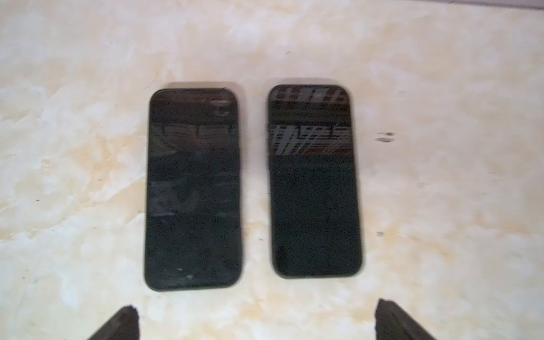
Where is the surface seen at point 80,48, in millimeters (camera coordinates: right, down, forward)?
(-170, -100, 232)

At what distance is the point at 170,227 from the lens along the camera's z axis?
0.21 metres

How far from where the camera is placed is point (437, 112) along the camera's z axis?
26.1cm

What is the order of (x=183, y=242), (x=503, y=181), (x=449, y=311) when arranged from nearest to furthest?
(x=183, y=242)
(x=449, y=311)
(x=503, y=181)

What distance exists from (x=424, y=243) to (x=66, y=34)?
1.164ft

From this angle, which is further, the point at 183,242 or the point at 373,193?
the point at 373,193

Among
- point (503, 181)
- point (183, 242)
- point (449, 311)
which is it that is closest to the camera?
point (183, 242)

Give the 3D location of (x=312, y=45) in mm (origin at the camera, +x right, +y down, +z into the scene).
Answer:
(38, -110, 260)

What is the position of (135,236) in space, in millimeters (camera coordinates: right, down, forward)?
(-108, 49, 209)

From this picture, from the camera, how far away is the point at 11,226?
198 millimetres

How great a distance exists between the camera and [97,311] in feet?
0.64

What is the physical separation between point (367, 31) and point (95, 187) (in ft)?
0.92

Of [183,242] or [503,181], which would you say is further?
[503,181]

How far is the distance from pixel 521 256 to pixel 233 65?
0.967 feet

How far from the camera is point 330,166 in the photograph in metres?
0.23

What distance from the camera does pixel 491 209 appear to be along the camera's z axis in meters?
0.25

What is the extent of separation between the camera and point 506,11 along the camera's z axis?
0.969ft

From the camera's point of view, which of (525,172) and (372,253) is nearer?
(372,253)

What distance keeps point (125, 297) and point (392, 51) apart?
0.31 meters

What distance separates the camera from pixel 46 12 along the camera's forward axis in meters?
0.23

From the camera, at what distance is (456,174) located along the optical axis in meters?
0.25

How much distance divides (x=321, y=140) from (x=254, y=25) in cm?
12.4

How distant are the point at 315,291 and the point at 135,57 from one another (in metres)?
0.24
